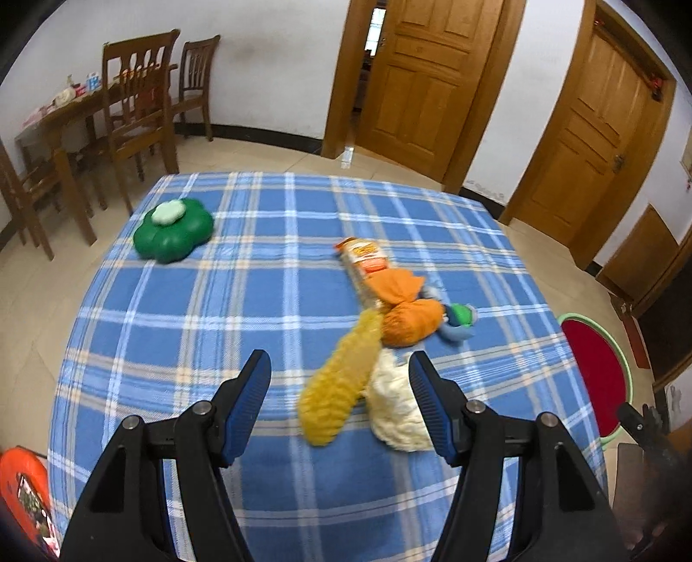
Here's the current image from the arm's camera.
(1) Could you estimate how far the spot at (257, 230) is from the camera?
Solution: About 27.9 cm from the camera.
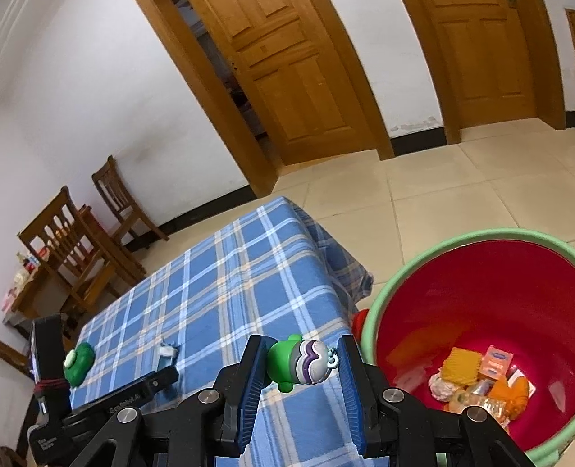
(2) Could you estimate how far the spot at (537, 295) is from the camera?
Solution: About 21.8 cm from the camera.
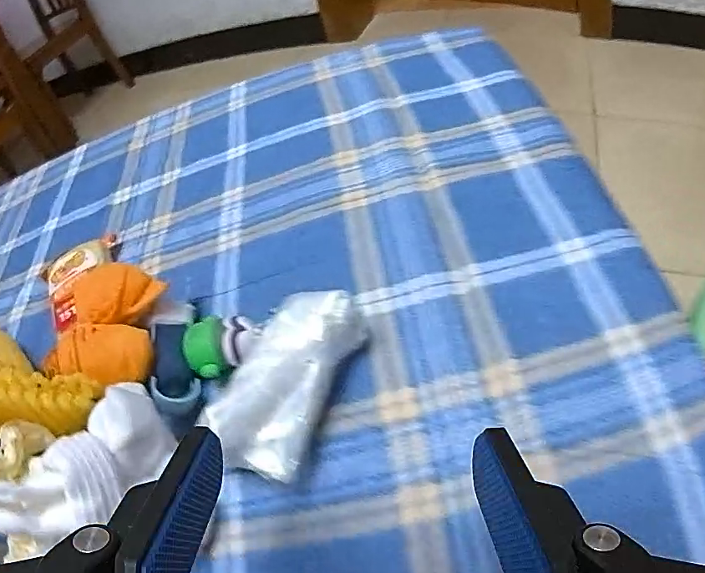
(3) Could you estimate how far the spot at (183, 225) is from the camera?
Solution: About 27.7 cm from the camera.
